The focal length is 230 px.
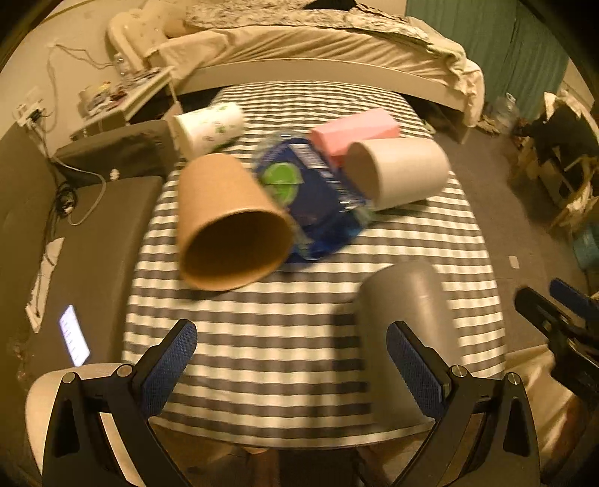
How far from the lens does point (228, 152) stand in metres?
0.272

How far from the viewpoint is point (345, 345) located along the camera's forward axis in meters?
0.171

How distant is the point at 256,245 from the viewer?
0.666ft

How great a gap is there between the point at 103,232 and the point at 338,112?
0.638 m

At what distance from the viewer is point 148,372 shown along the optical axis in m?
0.063

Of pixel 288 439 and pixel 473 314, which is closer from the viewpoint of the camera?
pixel 288 439

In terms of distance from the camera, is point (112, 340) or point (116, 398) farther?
point (112, 340)

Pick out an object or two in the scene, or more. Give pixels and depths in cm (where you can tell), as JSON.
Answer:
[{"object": "leaf-print cup", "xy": [208, 127], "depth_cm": 22.7}, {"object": "grey cup", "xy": [406, 311], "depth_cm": 12.2}, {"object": "sofa", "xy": [86, 232]}, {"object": "checked tablecloth", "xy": [299, 337], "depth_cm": 17.4}, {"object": "pink block", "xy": [356, 133], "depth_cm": 20.9}, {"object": "bed", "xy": [318, 49]}]

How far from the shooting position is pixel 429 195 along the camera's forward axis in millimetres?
208

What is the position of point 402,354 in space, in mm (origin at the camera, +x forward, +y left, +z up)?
(86, -49, -43)

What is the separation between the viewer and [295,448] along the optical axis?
133mm

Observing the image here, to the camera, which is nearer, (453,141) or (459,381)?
(459,381)

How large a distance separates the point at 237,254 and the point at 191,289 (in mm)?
53

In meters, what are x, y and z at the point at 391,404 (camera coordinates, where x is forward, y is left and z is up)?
(0.107, -0.060, -0.087)

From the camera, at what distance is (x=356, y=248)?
209mm

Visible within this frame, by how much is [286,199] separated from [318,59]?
1136mm

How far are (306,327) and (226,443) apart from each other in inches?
4.98

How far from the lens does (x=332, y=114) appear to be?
1.035 feet
